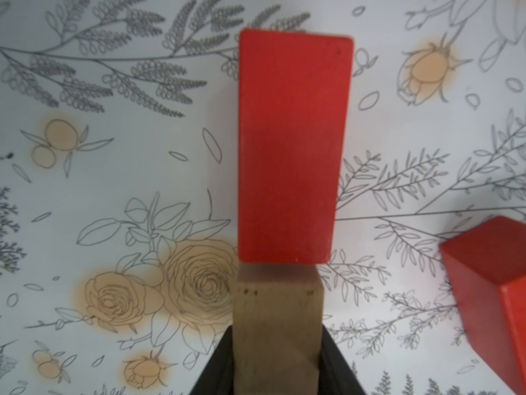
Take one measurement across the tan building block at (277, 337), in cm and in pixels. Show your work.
Real size ≈ 2.8 cm
Edge pixels: (232, 337), (321, 337)
Apparent size = 321 - 232 = 89 px
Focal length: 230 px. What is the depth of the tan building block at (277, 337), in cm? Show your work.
Distance = focal length * real size / apparent size = 230 * 2.8 / 89 = 7.2 cm
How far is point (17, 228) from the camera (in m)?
0.094
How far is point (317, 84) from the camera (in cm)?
5.8
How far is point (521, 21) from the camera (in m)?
0.081
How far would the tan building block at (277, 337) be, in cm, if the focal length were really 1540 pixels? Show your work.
Distance = focal length * real size / apparent size = 1540 * 2.8 / 89 = 48.4 cm
